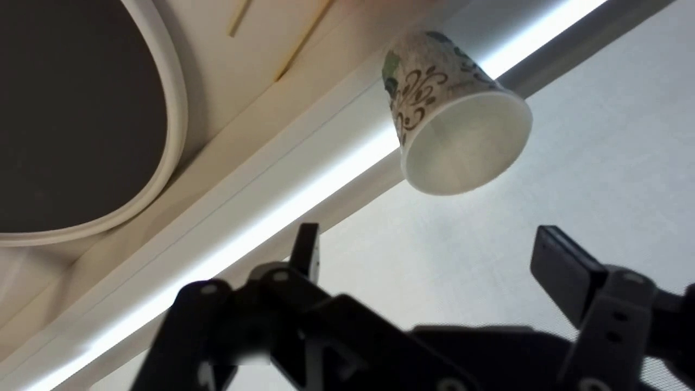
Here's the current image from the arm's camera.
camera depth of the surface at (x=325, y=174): 40.6 cm
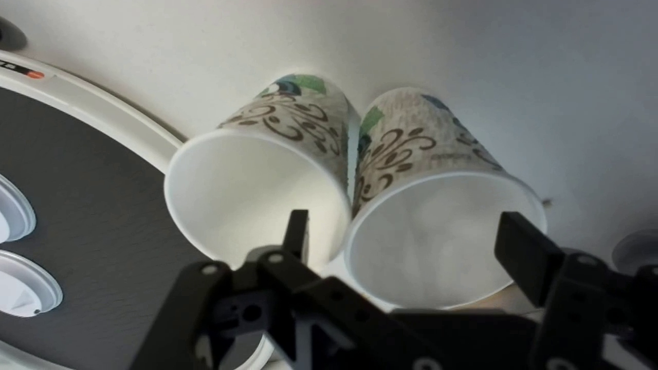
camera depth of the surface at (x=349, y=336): 7.9 cm
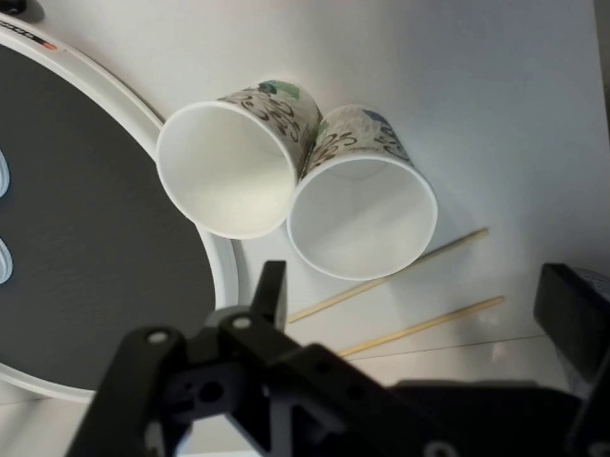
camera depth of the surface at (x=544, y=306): 15.3 cm
